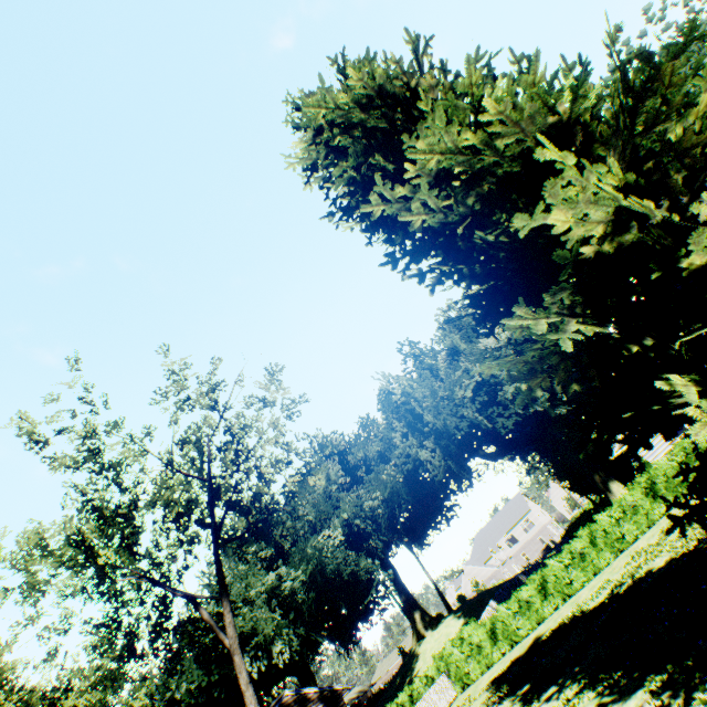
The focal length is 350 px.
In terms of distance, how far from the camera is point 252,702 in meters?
16.8

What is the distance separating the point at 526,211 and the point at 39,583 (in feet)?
97.5

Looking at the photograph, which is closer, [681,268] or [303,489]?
[681,268]

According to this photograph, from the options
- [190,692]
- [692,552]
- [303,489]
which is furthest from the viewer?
[303,489]

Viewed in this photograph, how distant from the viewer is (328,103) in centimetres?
1270

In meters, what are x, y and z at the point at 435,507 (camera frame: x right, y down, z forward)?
(11.51, 21.55, 49.44)

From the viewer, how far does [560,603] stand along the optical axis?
20.5 meters

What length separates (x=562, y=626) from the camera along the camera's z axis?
16312 mm

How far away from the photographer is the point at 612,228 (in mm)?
6645

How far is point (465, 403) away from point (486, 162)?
25381 millimetres

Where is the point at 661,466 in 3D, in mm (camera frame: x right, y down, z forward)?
(16903, 6221, 19422)

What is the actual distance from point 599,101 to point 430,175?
379 cm

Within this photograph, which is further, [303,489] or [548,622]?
[303,489]

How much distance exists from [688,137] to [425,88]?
865 centimetres

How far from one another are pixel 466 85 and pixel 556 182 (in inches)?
166

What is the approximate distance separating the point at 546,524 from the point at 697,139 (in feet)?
286

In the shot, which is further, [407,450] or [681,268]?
[407,450]

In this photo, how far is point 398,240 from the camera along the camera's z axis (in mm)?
9859

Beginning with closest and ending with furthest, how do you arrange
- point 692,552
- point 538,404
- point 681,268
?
point 681,268 < point 692,552 < point 538,404

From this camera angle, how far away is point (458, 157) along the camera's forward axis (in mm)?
7668

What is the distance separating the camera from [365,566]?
37438 millimetres

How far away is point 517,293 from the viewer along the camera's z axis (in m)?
9.78

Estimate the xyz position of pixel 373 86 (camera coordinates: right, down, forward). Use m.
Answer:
(0.59, -7.66, 10.16)
